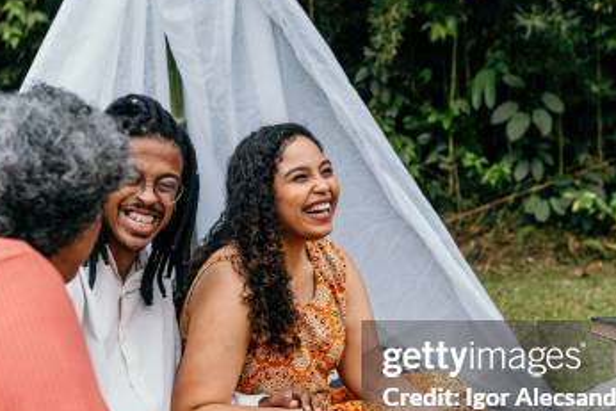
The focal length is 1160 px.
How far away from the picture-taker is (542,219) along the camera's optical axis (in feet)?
22.1

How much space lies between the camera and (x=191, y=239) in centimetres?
312

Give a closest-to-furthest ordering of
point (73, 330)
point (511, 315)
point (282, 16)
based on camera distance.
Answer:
point (73, 330)
point (282, 16)
point (511, 315)

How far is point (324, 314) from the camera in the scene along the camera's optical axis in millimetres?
2946

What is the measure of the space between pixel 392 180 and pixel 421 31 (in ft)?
11.0

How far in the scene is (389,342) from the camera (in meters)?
3.90

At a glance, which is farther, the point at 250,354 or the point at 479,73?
the point at 479,73

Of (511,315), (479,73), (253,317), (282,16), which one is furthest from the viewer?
(479,73)

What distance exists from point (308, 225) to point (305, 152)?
19cm

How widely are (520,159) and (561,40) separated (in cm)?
76

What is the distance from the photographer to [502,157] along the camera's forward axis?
687 cm

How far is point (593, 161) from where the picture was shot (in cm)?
688

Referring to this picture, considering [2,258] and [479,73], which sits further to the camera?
[479,73]

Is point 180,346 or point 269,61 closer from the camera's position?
point 180,346

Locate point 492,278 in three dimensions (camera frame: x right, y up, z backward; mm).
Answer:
(1001, -398, -6345)

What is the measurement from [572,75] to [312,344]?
4258 mm

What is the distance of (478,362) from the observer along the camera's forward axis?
4.03 meters

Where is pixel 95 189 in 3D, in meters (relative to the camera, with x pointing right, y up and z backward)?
(-0.28, 0.02, -1.50)

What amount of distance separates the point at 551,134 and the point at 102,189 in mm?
5640

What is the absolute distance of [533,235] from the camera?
681cm

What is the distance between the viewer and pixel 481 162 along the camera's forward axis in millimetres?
6849

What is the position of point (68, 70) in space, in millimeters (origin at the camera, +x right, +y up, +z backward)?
(-693, 391, -3352)

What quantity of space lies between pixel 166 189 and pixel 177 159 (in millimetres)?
80
